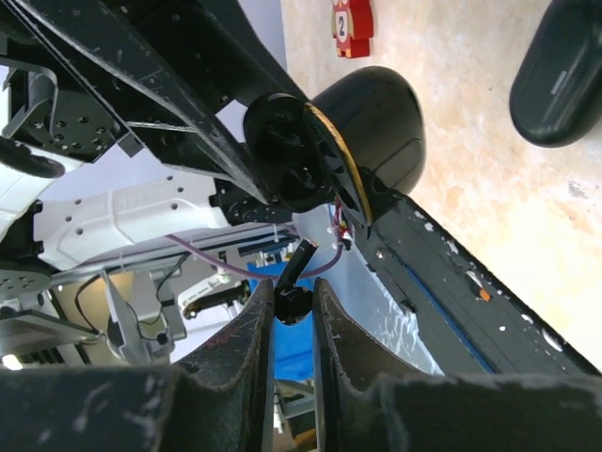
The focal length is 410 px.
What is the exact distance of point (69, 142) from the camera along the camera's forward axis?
27.7 cm

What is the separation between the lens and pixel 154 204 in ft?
1.44

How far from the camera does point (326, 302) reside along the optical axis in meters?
0.11

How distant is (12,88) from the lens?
0.28 meters

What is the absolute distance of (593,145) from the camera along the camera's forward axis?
16.8cm

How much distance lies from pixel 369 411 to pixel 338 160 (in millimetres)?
90

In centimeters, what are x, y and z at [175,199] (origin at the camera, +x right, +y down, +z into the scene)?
(-13.5, -2.9, 44.0)

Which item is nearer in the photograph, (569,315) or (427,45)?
(569,315)

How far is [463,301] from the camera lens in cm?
29.3

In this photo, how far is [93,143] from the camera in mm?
285

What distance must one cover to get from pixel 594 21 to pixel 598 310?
12.5 centimetres

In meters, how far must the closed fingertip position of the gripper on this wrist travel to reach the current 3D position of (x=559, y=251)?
0.14

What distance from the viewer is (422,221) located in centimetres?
32.7

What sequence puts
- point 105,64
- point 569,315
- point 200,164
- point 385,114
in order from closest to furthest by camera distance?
1. point 385,114
2. point 105,64
3. point 200,164
4. point 569,315

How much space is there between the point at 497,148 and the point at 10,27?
263 mm

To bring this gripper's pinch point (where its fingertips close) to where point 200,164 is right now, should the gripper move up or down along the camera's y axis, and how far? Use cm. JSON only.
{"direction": "up", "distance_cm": 4.7}

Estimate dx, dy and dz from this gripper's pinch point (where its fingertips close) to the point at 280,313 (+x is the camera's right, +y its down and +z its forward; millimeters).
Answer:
(-4, 1, -43)

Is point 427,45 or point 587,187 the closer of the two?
point 587,187

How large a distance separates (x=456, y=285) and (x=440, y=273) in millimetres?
21

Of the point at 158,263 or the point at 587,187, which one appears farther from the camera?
the point at 158,263

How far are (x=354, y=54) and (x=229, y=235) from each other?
529 mm

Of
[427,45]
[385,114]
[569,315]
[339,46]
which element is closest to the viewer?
[385,114]

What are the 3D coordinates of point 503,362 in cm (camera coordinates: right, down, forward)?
(13.2, 8.8, 25.9)

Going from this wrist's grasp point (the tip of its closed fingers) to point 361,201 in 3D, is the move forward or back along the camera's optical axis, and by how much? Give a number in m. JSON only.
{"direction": "back", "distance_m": 0.024}

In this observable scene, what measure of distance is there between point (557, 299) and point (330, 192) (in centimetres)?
14.5

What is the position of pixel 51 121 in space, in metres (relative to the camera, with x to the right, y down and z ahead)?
(-0.159, -0.066, 0.260)

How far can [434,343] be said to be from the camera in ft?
1.12
